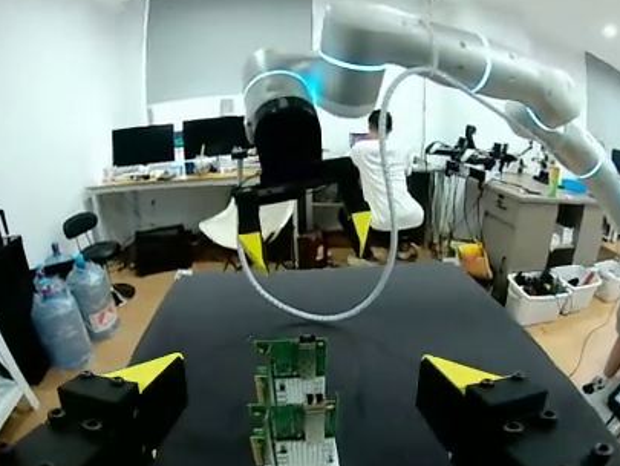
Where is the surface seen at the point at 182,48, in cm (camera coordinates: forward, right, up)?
(264.3, -124.4, 184.4)

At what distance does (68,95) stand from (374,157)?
7.983 feet

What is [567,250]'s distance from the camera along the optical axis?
1851mm

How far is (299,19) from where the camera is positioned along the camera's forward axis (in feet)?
8.450

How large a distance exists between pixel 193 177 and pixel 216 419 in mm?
2265

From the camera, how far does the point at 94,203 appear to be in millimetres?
2354

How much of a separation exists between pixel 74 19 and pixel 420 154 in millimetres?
3395

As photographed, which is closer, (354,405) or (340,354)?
(354,405)

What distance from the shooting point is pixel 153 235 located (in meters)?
2.462

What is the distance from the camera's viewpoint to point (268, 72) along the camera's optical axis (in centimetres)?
40.9

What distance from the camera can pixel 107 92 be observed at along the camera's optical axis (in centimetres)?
244.3

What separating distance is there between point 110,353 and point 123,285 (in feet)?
2.600

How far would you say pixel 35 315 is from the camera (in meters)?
1.120

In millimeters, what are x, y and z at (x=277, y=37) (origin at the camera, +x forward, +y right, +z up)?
(2641, -291, 1851)

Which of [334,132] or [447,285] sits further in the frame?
[334,132]

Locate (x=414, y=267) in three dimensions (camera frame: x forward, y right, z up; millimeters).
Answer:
(755, 254, -83)

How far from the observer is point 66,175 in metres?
1.943

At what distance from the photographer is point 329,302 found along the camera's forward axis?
2.006 feet

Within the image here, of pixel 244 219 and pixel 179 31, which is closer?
pixel 244 219

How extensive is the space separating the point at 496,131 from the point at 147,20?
3.809 m

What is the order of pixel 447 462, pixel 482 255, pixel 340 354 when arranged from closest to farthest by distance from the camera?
pixel 447 462, pixel 340 354, pixel 482 255

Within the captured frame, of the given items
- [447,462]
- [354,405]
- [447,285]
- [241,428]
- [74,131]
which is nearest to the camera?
[447,462]

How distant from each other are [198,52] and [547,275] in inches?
136.19
